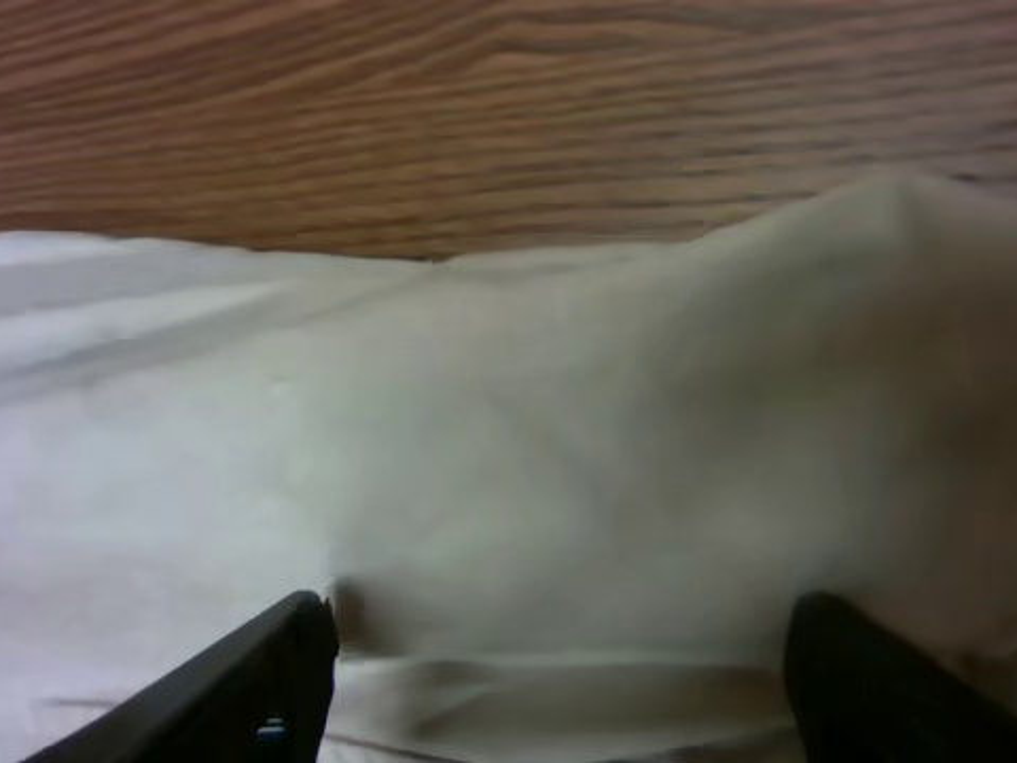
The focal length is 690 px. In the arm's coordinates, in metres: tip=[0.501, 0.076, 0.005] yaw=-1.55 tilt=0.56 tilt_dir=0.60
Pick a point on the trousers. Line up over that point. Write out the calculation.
Trousers: pixel (590, 444)
Spot straight below the gripper: (590, 602)
Offset right in the image ≈ 0.001 m
Offset up in the image ≈ 0.025 m
Image right, in the arm's axes = (cos(yaw), sin(yaw)) = (cos(-1.55), sin(-1.55)) = (0.021, -1.000)
Image up, in the arm's axes = (-sin(yaw), cos(yaw)) = (1.000, 0.021)
Move = offset right * image right + offset up * image up = 0.001 * (0.021, -1.000) + 0.025 * (1.000, 0.021) = (0.025, 0.000) m
Target = tip + move = (0.501, 0.076) + (0.025, 0.000) = (0.526, 0.076) m
Length of the move = sqrt(0.025^2 + 0.000^2) = 0.025 m
Lined up to begin with (within 0.02 m)? 0.025 >= 0.02, so no
